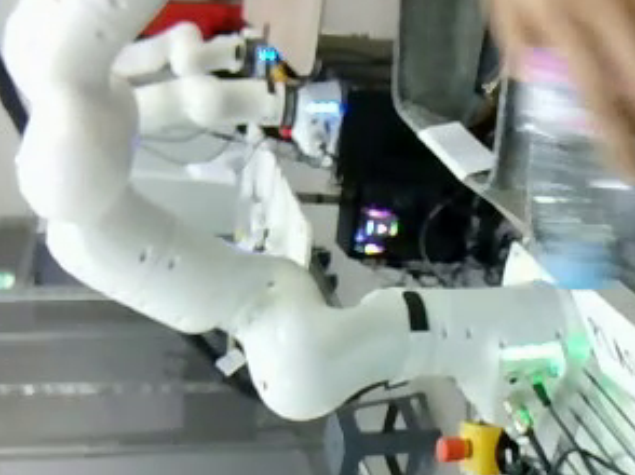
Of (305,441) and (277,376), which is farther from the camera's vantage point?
(305,441)

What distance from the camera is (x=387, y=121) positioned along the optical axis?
80.24 inches

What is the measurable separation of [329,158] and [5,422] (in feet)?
10.015

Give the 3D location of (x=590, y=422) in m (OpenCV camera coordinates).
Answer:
(0.327, 0.220, 0.889)

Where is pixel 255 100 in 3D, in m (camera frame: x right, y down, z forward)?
(-0.161, -0.351, 2.004)

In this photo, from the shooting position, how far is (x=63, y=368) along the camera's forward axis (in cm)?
473.0

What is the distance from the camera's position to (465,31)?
898 mm

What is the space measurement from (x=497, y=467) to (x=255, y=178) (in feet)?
5.865

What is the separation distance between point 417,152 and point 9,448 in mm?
3056

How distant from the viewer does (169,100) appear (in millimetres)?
1969

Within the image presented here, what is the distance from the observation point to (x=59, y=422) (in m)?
4.304

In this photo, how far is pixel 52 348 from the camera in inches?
192.84

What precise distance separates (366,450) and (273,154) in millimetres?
1425

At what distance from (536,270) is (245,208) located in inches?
75.07

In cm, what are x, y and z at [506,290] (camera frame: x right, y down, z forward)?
(24.2, 6.6, 99.3)

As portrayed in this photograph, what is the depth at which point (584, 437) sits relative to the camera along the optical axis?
2.949ft

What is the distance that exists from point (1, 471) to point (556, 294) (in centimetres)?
367.2

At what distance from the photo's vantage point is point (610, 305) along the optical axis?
0.501 metres

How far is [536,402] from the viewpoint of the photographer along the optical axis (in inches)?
38.36
